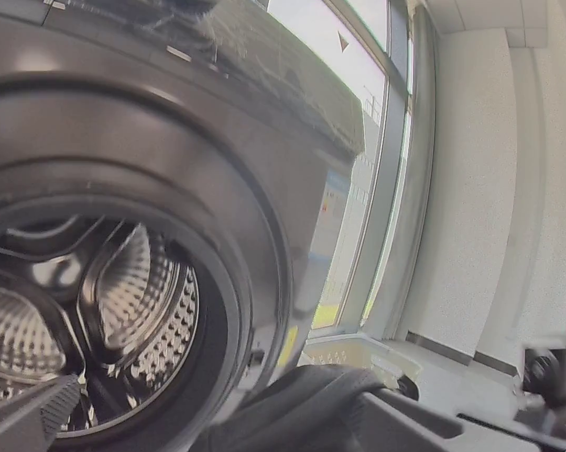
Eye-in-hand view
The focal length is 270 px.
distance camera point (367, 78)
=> 178.1 centimeters
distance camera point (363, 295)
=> 195.1 centimeters
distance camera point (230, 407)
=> 29.5 centimeters
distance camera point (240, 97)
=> 21.2 centimeters
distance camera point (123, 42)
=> 13.4 centimeters
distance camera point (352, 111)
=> 35.9 centimeters
